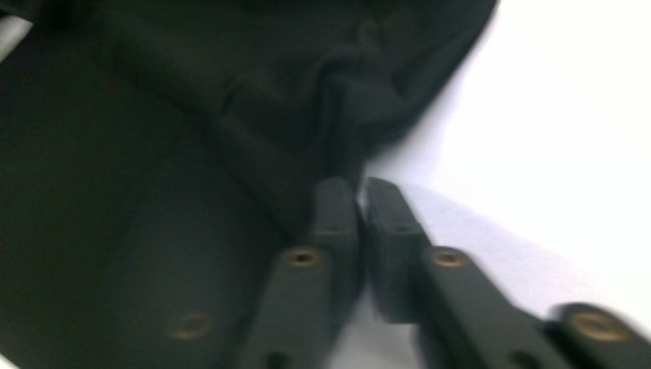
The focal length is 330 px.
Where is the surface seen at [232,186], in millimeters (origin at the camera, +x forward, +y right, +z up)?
(150, -41, -1)

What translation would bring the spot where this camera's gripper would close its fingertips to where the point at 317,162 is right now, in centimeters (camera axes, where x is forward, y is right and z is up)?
(3.4, -1.2, 1.6)

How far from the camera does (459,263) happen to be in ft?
0.217

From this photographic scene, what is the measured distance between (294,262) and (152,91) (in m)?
0.147

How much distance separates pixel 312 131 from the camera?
0.150 m

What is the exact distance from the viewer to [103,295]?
0.427ft

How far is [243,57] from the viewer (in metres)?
0.172

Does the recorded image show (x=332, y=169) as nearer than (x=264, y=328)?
No

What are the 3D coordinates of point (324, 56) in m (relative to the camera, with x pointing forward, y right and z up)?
(0.163, 0.000, 0.063)

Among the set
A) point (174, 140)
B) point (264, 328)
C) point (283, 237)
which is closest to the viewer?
point (264, 328)

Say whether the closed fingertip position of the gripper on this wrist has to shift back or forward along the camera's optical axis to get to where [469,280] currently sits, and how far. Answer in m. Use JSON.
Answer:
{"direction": "back", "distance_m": 0.051}

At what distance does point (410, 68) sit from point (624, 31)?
100 millimetres

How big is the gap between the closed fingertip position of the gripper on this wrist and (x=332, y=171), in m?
0.032

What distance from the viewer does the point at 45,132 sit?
173 millimetres

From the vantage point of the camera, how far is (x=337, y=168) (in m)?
0.140

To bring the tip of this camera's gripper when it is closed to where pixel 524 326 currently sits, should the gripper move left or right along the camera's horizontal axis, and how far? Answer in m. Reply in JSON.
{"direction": "right", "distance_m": 0.021}

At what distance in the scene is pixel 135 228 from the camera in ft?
0.476

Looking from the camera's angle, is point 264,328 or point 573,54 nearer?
point 264,328

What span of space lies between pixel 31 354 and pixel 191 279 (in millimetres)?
60

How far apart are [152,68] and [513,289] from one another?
19.6 centimetres

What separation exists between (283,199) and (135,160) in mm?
80

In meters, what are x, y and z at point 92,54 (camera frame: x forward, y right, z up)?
(0.184, -0.129, 0.072)

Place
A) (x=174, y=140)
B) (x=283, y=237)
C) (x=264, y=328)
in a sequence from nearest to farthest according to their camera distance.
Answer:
(x=264, y=328)
(x=283, y=237)
(x=174, y=140)

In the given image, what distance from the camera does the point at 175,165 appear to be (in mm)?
158

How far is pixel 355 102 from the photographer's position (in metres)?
0.140

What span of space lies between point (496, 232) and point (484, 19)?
10.6 centimetres
